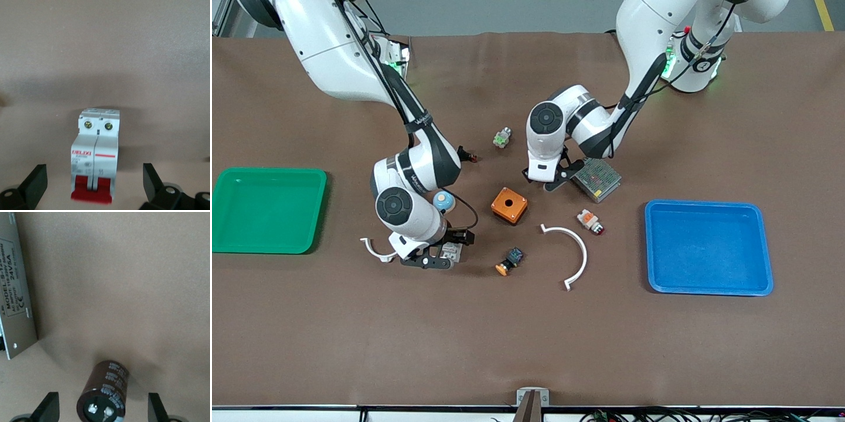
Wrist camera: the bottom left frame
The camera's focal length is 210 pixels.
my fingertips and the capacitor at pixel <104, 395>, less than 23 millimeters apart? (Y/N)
N
